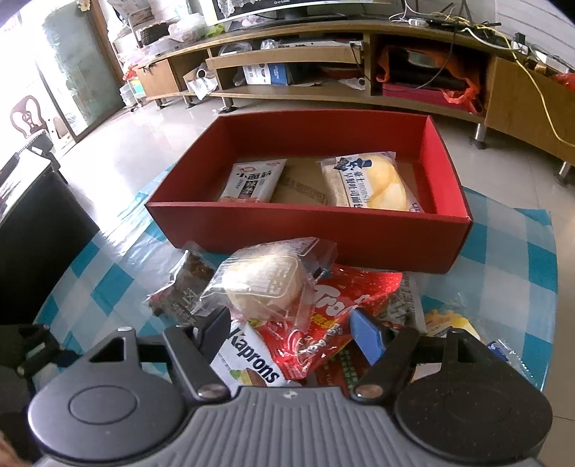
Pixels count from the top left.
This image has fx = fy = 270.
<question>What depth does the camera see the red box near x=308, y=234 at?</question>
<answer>The camera is 20.8 cm from the red box near x=308, y=234.</answer>
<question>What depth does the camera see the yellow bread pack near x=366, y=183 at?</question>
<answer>The camera is 26.7 cm from the yellow bread pack near x=366, y=183.</answer>
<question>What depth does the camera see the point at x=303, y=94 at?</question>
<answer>The camera is 87.7 cm from the point at x=303, y=94.</answer>
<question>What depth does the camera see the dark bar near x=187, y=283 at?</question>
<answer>The camera is 23.0 cm from the dark bar near x=187, y=283.</answer>
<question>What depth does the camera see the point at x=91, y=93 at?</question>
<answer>The camera is 178.5 cm from the point at x=91, y=93.</answer>
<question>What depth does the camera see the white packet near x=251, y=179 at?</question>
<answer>The camera is 30.2 cm from the white packet near x=251, y=179.</answer>
